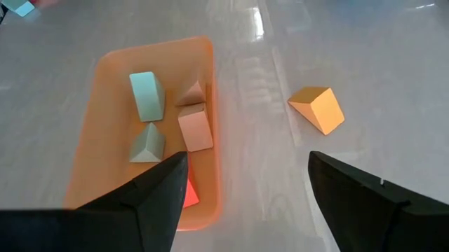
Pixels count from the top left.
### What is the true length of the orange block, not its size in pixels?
I'd say 2 in.

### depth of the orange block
It's 9 in away.

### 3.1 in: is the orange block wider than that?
Nope.

